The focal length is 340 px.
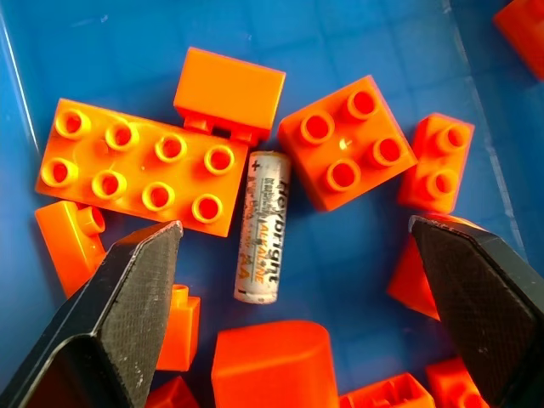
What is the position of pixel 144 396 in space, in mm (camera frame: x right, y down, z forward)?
(-26, 40, 69)

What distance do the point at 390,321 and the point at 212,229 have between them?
0.07 metres

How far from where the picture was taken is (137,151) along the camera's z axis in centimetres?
10.3

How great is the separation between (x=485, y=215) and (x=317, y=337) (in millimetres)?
77

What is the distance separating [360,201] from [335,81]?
0.146 feet

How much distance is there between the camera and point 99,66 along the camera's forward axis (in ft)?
0.38

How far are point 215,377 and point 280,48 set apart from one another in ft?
0.36

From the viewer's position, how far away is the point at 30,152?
0.11 metres

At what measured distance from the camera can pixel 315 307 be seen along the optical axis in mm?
116

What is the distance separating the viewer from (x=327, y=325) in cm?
11.6

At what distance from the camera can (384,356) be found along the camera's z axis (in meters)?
0.12

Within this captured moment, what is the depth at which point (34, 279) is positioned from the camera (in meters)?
0.09

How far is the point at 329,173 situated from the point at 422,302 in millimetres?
51

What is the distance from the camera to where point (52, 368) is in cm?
5.1

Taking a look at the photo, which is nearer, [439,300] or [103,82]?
[439,300]

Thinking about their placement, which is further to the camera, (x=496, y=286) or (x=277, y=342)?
(x=277, y=342)

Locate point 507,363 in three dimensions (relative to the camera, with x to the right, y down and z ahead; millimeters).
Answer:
(46, 31, 63)

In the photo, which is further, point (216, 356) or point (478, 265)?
point (216, 356)

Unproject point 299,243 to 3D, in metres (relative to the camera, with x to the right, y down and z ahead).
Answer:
(0.011, 0.014, 0.117)

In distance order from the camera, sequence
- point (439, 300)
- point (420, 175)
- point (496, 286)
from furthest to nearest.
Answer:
point (420, 175) > point (439, 300) > point (496, 286)

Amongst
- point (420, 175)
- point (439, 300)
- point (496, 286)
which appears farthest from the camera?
point (420, 175)

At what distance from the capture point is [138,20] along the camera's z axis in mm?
118
